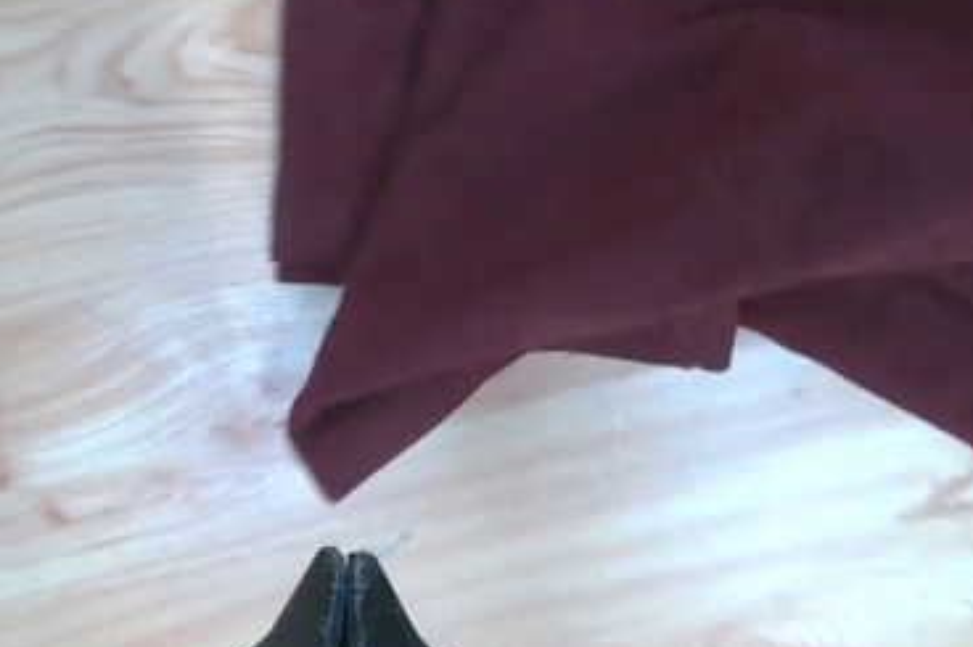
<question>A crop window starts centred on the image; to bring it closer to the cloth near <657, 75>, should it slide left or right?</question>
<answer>Right</answer>
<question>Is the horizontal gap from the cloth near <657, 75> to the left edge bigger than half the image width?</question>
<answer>Yes</answer>
